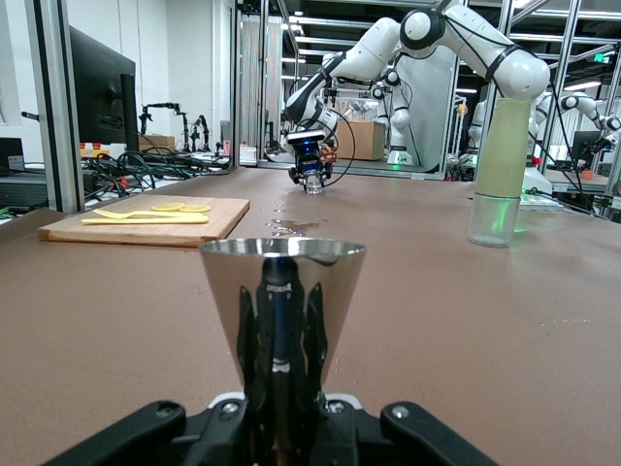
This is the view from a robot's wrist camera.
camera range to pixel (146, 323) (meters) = 0.307
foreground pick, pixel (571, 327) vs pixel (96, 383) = pixel (96, 383)
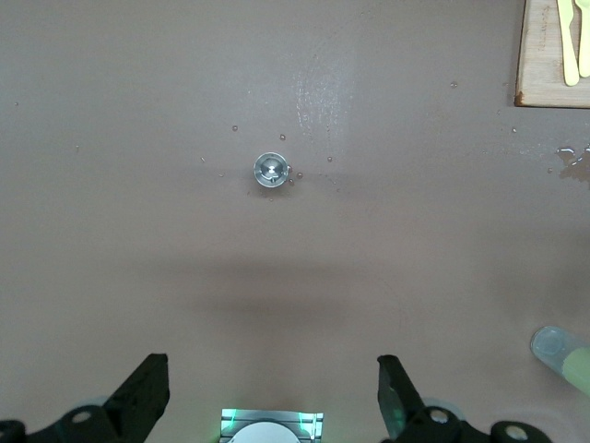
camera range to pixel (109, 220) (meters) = 0.612
